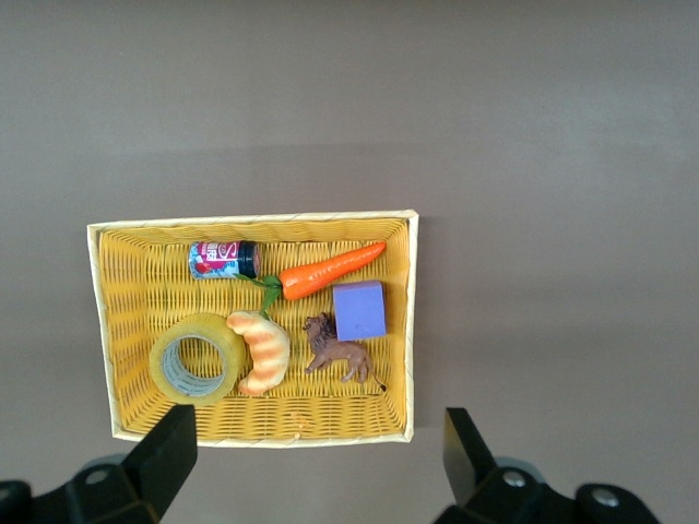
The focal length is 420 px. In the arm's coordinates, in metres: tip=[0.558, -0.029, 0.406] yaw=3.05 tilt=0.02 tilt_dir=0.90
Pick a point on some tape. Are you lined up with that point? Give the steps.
Tape: at (160, 366)
Where the gripper would land: (343, 272)
Offset right in the picture ~ -0.234 m
Offset up in the picture ~ -0.115 m
Picture right, in the arm's axes = (cos(yaw), sin(yaw)) = (cos(3.05), sin(3.05)) = (-0.996, 0.091)
Picture up, in the arm's axes = (-sin(yaw), cos(yaw)) = (-0.091, -0.996)
Move = offset right * picture right + offset up * picture up = -0.234 * (-0.996, 0.091) + (-0.115) * (-0.091, -0.996) = (0.244, 0.093) m
Target = tip + move = (0.558, -0.029) + (0.244, 0.093) = (0.802, 0.064) m
Distance to move = sqrt(0.244**2 + 0.093**2) = 0.261 m
Lined up (within 0.02 m)? 0.261 >= 0.02, so no
